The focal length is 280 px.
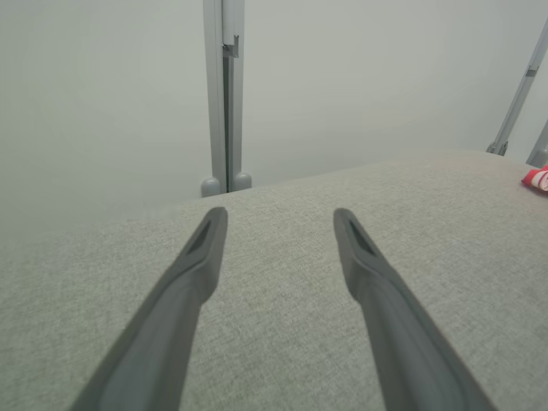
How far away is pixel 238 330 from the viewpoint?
0.505 ft

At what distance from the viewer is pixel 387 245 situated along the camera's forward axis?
0.717ft

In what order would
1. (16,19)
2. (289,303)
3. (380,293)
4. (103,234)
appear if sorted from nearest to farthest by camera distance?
(380,293), (289,303), (103,234), (16,19)

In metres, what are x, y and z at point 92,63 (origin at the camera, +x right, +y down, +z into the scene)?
(-0.261, -0.206, 0.401)

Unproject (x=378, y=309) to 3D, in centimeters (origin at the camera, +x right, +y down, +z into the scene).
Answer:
(2.5, 2.5, 6.6)

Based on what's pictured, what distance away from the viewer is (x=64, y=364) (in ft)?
0.45

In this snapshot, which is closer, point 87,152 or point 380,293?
point 380,293

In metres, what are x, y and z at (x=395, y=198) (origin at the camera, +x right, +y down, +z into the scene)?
(0.131, -0.007, 0.293)

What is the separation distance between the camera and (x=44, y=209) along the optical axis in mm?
469

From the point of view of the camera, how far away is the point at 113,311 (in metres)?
0.17

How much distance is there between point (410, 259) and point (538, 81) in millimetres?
1282

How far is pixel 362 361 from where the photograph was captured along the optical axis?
0.457 ft

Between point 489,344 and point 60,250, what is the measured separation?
29.4cm

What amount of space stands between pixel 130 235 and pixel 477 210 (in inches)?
13.03

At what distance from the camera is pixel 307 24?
508 mm

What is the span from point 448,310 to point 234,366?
13.0 cm

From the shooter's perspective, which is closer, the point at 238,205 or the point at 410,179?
the point at 238,205

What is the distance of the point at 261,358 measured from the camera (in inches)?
5.53

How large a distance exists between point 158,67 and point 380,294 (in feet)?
1.61

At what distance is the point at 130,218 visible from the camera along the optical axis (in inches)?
10.36

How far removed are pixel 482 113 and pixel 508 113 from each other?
0.21 meters

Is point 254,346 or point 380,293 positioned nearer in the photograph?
point 380,293

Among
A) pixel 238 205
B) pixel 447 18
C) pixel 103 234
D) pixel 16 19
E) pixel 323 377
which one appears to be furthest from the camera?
pixel 447 18
